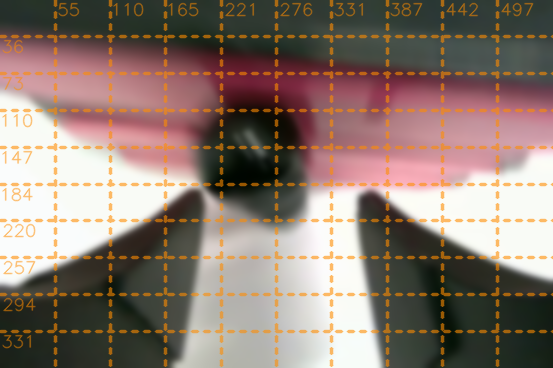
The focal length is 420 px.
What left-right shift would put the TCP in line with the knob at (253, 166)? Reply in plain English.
I'd say 6 millimeters left.

